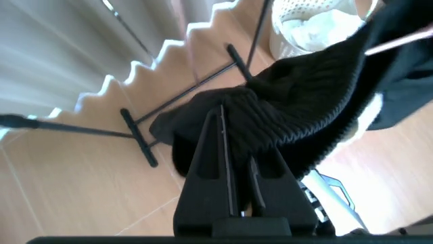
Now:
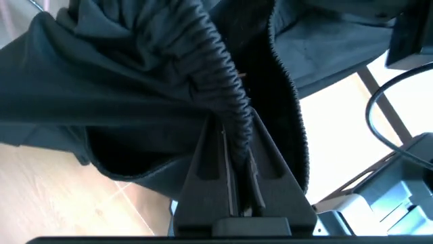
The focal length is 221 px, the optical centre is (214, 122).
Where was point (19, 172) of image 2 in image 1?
[103, 168]
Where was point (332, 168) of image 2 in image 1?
[411, 194]
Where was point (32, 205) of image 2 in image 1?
[111, 198]
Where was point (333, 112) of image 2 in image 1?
[412, 129]
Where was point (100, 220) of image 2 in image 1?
[163, 219]
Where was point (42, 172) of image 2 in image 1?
[120, 170]
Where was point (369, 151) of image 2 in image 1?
out of view
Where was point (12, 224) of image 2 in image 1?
[96, 212]
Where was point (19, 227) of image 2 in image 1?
[101, 215]
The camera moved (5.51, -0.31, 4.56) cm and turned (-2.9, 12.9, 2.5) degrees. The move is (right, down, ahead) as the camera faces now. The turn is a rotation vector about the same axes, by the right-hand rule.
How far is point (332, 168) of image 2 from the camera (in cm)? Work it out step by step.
Match in image 1: (411, 194)
Lens distortion: small
Corrected for the turn = (411, 194) rotated by (2.9, -12.9, -2.5) degrees = (336, 166)
Shift in x = 336 - 332 = 4 px, too small to triangulate
Estimated depth ~ 142.2 cm
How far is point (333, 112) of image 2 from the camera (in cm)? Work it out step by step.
Match in image 1: (412, 129)
Lens distortion: small
Corrected for the turn = (412, 129) rotated by (2.9, -12.9, -2.5) degrees = (336, 111)
Shift in x = 336 - 333 = 3 px, too small to triangulate
Estimated depth ~ 146.4 cm
